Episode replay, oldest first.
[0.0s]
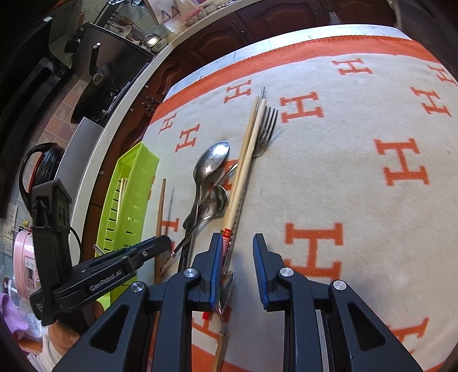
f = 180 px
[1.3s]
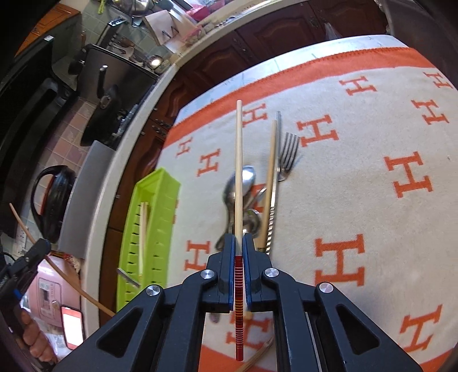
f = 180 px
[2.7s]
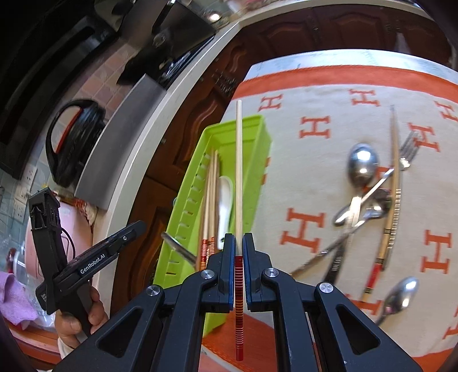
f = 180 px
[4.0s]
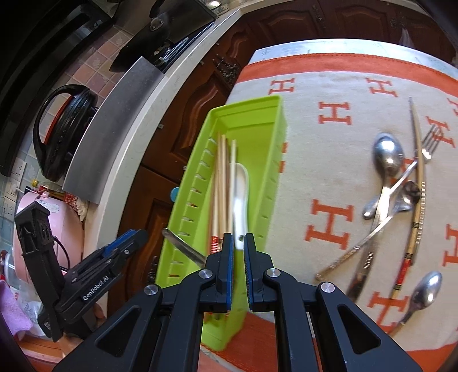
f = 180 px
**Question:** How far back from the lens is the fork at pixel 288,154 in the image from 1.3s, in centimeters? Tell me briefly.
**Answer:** 19.8 centimetres, roughly.

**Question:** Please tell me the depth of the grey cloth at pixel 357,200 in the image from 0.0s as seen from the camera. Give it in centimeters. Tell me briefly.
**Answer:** Its depth is about 11.1 centimetres.

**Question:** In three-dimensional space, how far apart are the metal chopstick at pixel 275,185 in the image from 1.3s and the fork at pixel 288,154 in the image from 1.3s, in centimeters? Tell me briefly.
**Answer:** I get 4.4 centimetres.

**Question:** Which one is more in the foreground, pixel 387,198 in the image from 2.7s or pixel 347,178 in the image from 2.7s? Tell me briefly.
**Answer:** Looks like pixel 387,198 in the image from 2.7s.

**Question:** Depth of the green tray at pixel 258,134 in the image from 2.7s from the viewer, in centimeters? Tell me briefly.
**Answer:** Roughly 21.6 centimetres.

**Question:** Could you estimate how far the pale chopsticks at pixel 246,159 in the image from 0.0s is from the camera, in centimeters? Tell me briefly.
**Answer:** Around 16.8 centimetres.

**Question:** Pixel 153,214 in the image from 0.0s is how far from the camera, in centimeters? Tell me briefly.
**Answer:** It's 24.3 centimetres away.

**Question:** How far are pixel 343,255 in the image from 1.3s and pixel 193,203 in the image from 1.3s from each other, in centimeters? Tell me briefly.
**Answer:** Roughly 21.8 centimetres.

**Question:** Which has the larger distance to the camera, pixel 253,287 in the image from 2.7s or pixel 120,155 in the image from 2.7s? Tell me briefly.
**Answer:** Pixel 120,155 in the image from 2.7s is the more distant one.

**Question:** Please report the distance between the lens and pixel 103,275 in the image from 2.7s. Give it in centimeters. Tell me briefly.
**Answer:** Around 25.8 centimetres.

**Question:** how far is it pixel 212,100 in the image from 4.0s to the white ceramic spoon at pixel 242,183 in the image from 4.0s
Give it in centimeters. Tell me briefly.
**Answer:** 36.8 centimetres or so.

